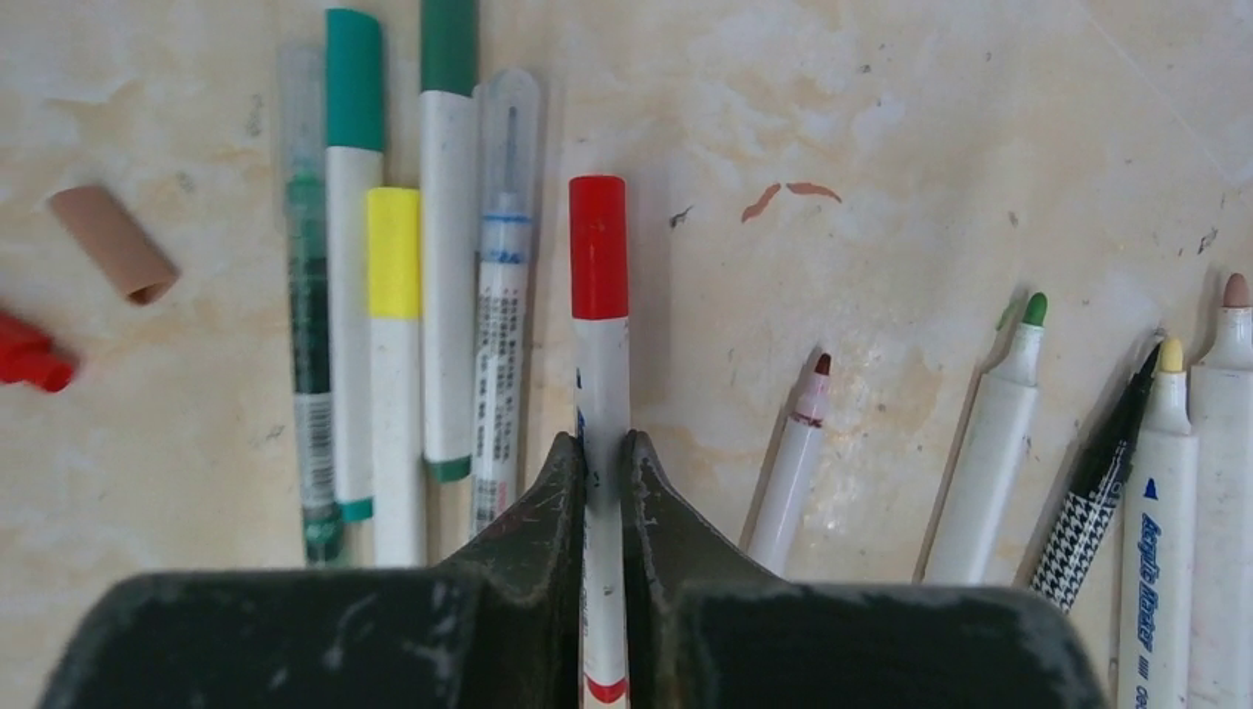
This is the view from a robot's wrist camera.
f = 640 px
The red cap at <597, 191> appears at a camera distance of 0.13 m.
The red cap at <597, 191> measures 0.01 m across.
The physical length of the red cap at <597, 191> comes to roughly 0.03 m.
